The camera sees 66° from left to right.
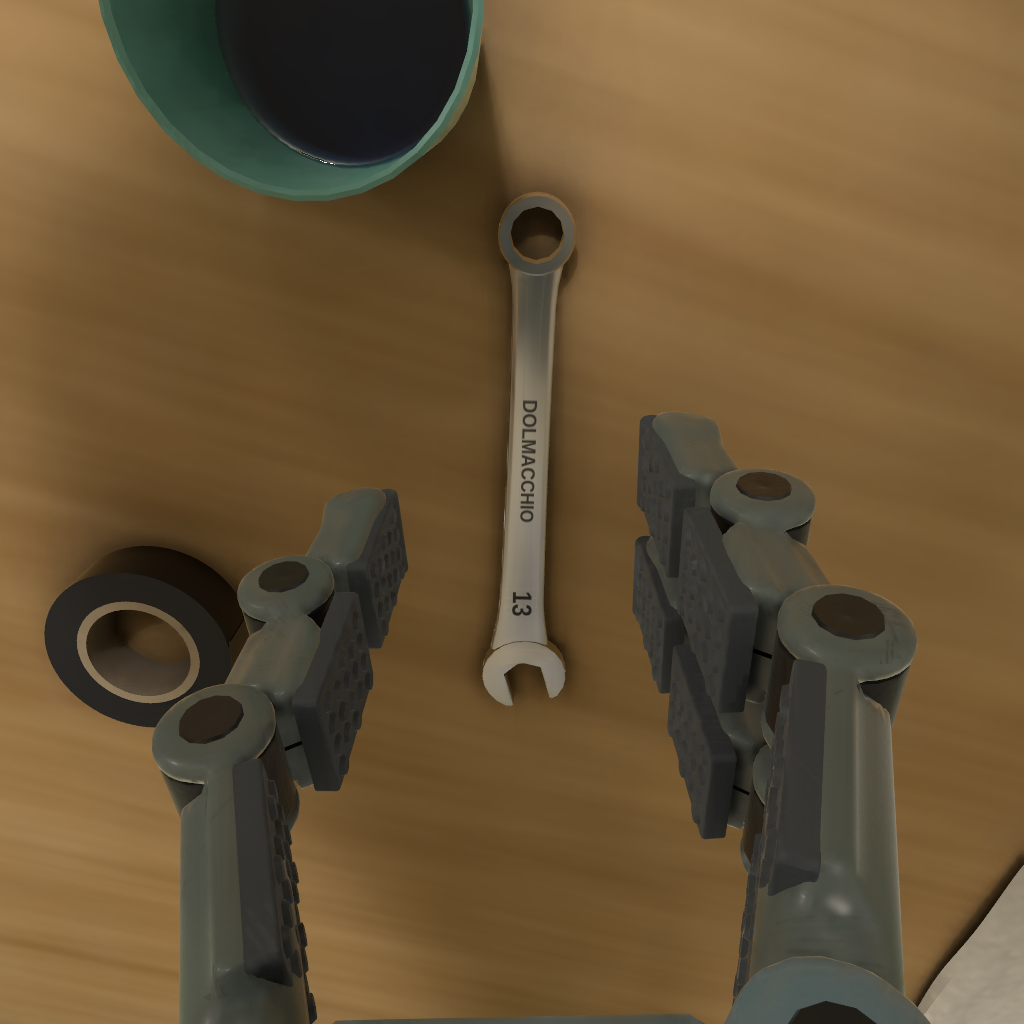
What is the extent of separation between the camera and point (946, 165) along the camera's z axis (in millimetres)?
213

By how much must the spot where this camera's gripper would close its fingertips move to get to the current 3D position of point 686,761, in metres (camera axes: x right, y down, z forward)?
(0.026, 0.033, -0.023)

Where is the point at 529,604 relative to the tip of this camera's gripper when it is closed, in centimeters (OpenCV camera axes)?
(0.5, 2.5, 12.1)

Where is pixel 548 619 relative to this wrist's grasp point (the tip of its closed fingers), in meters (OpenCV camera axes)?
(0.012, 0.032, 0.130)

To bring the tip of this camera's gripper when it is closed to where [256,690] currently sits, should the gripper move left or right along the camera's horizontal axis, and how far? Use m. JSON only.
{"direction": "left", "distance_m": 0.035}

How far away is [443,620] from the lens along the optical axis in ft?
0.91

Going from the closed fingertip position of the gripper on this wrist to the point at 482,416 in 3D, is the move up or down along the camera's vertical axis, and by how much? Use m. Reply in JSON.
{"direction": "up", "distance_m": 0.036}

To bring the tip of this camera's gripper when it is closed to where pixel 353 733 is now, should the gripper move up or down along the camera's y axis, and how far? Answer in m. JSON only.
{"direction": "down", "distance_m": 0.026}

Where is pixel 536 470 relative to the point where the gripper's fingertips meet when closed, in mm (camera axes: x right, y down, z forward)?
(6, -19, 100)

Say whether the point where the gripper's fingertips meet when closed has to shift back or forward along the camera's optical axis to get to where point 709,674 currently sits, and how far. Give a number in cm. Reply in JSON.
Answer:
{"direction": "back", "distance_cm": 4.1}

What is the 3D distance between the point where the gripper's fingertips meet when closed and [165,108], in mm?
108

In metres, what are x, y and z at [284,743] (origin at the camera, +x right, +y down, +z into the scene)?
(-0.031, 0.031, 0.106)

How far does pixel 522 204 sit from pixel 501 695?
0.544 feet

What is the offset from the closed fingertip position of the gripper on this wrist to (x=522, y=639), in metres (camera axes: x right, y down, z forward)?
(0.002, 0.038, 0.127)

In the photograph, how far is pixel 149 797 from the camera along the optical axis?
0.31 m

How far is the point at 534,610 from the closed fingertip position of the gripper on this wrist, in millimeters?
125

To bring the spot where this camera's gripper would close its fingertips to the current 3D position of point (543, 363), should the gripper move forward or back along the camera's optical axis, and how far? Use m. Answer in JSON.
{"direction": "forward", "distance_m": 0.086}

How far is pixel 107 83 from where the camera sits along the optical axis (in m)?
0.21
